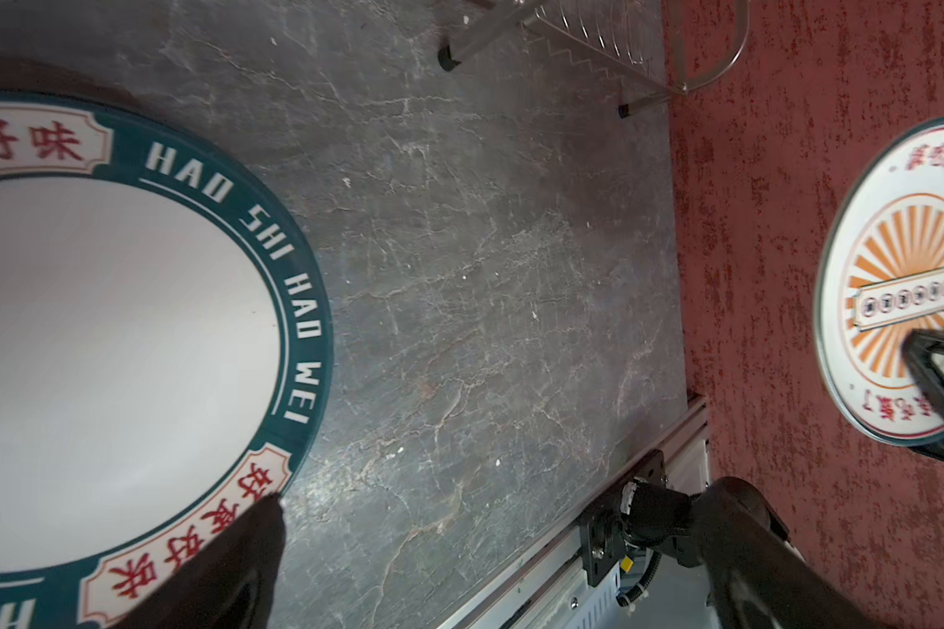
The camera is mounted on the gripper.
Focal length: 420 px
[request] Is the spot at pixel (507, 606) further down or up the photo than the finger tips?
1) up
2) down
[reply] 2
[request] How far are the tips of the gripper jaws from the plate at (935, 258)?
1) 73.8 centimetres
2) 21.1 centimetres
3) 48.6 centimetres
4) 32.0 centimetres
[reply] 4
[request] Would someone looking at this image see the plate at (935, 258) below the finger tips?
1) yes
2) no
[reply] 2
